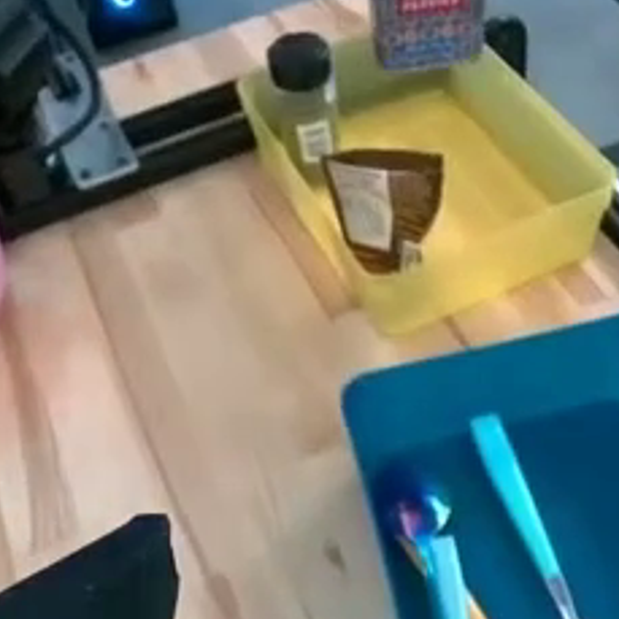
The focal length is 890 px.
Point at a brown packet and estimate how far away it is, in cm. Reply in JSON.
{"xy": [387, 182], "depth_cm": 54.0}
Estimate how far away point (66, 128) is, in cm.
67.5
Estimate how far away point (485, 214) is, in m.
0.66
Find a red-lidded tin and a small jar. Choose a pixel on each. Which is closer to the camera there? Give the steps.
Red-lidded tin: pixel (428, 22), depth ≈ 50.9 cm
Small jar: pixel (304, 74), depth ≈ 61.7 cm
Comparison: 50.9 < 61.7
Closer: red-lidded tin
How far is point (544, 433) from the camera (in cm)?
54.0
